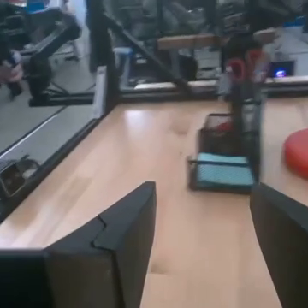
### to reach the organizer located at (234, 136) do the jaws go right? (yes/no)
Yes

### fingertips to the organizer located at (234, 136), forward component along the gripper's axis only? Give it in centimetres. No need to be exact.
Around 36 centimetres forward.

